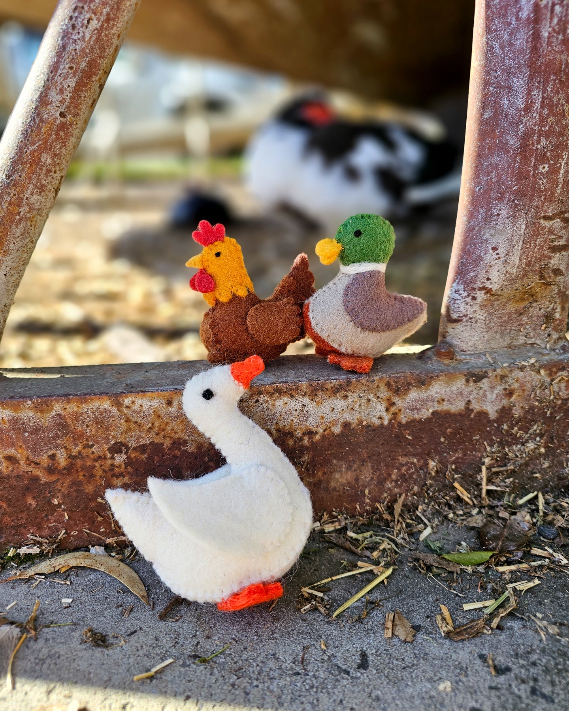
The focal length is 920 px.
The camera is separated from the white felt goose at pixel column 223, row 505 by 0.383 m.
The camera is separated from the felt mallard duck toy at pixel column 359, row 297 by 0.408 m.
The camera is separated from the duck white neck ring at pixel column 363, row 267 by 0.410 m.
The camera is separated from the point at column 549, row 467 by 0.456 m.
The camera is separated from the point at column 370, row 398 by 0.433 m.
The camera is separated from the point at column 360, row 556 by 0.433 m.
